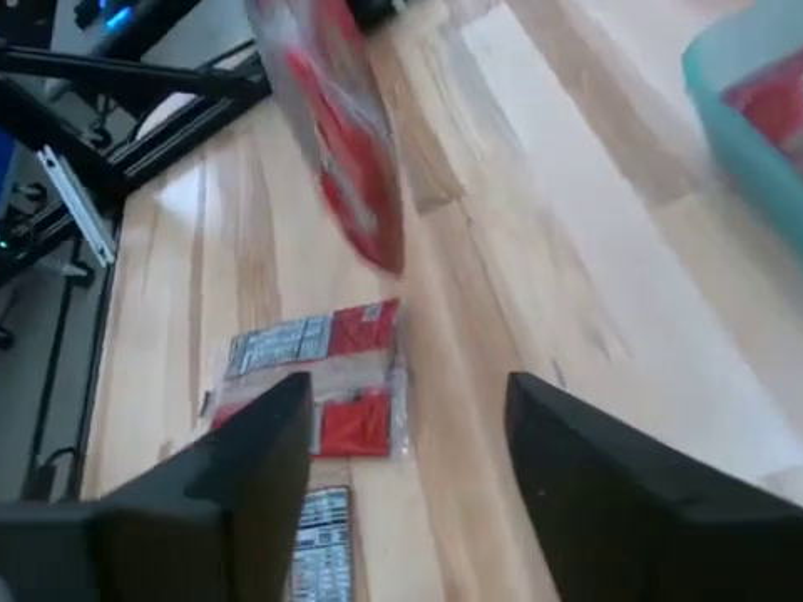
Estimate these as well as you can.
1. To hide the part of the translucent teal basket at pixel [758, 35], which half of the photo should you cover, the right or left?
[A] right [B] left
A
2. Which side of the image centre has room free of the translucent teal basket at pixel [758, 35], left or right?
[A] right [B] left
B
